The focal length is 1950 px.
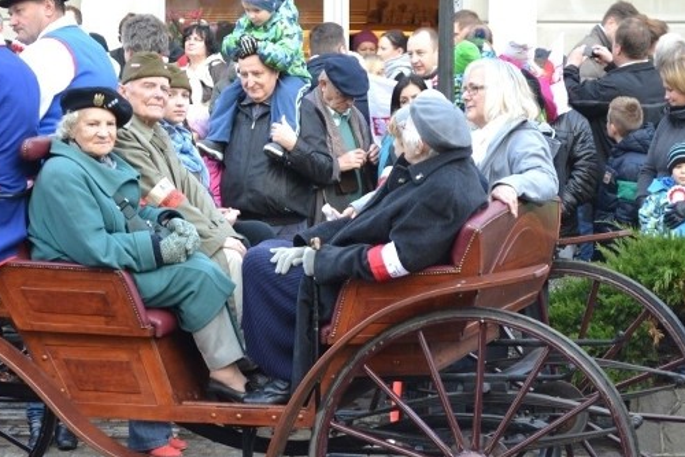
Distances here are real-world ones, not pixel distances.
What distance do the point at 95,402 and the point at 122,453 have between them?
0.65ft

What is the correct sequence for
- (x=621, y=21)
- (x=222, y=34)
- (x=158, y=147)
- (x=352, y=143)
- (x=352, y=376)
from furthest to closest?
(x=222, y=34) → (x=621, y=21) → (x=352, y=143) → (x=158, y=147) → (x=352, y=376)

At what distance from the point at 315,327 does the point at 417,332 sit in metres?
0.40

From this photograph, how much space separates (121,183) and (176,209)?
399 millimetres

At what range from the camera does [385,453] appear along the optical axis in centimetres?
633

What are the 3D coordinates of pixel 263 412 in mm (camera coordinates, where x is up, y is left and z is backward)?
(-591, 254, -6289)

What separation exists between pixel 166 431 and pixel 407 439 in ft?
2.92

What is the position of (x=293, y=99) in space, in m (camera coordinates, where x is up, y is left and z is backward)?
(0.57, 0.21, -8.62)

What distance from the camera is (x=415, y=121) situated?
20.2 ft

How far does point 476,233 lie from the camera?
19.7ft

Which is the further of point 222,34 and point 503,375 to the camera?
point 222,34

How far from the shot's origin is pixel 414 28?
15.8 meters

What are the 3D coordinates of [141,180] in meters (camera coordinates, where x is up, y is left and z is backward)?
(0.17, 0.73, -7.06)

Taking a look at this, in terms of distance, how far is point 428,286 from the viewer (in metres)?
6.09

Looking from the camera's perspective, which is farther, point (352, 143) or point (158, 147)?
point (352, 143)

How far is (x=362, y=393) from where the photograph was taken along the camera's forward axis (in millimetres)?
6330

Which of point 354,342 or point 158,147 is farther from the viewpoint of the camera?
point 158,147

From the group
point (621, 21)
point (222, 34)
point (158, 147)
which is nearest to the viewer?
point (158, 147)

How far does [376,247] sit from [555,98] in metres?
4.03

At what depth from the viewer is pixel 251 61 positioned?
8541 millimetres

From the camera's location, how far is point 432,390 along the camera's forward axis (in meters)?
6.47

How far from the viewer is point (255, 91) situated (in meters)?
8.52

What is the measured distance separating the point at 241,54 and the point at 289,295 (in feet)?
7.91
